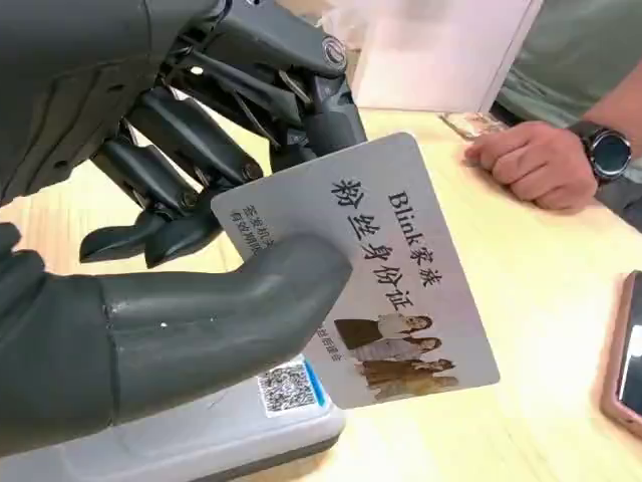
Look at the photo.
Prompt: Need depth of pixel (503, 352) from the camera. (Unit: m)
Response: 0.250 meters from the camera.

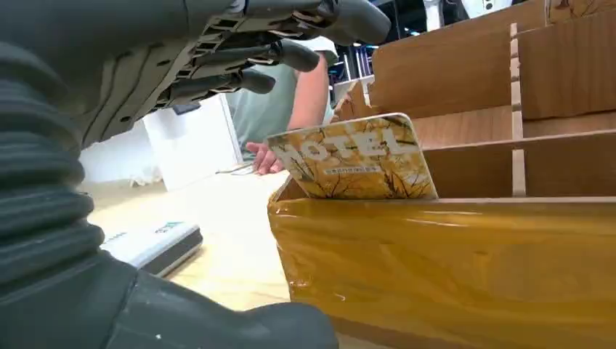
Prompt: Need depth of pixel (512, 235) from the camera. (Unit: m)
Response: 0.091 meters from the camera.

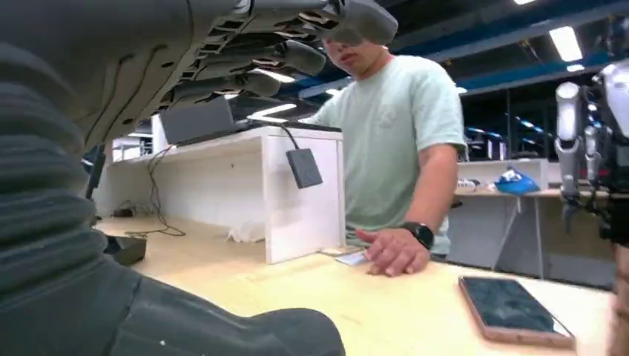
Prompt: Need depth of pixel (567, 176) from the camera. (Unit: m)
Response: 1.692 meters from the camera.

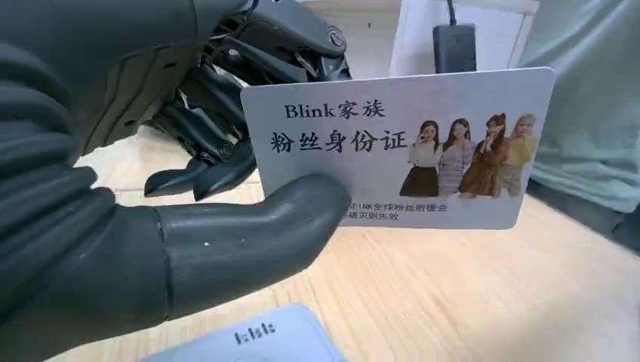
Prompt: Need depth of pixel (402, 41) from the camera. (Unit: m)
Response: 0.384 meters from the camera.

